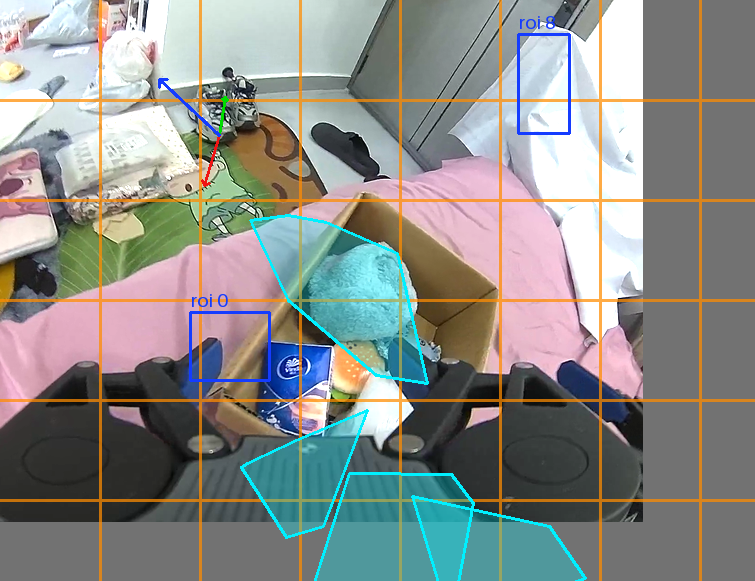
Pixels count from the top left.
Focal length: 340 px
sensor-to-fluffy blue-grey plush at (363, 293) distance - 24.9 centimetres
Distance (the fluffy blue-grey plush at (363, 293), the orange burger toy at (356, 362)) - 6.1 centimetres
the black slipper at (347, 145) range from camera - 115.2 centimetres
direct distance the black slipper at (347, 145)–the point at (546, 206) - 74.0 centimetres
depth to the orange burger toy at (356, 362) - 26.7 centimetres
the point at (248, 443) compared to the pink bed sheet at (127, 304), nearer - the point at (248, 443)
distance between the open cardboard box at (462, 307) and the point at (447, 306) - 1.6 centimetres
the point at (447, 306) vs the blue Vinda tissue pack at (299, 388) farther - the point at (447, 306)
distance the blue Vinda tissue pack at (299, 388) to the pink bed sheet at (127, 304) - 15.9 centimetres
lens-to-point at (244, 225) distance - 89.5 centimetres
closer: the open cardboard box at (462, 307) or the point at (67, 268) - the open cardboard box at (462, 307)
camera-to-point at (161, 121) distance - 96.9 centimetres
